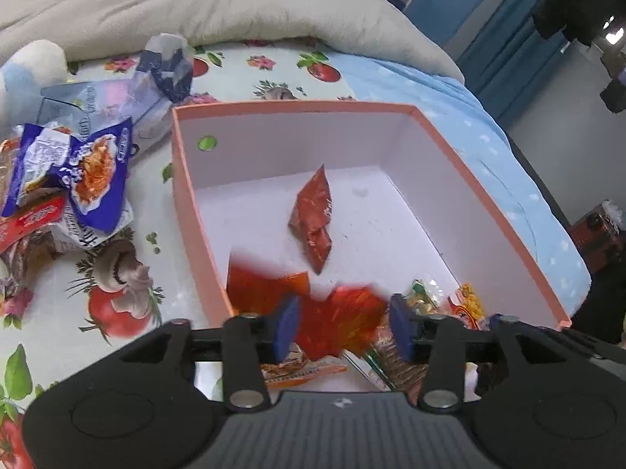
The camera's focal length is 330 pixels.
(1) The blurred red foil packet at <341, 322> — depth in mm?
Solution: 153 millimeters
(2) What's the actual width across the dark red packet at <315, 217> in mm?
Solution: 46 millimeters
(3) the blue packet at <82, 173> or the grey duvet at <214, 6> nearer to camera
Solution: The blue packet
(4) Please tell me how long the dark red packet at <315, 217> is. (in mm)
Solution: 95 millimeters
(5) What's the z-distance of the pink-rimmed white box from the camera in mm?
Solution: 388 millimeters
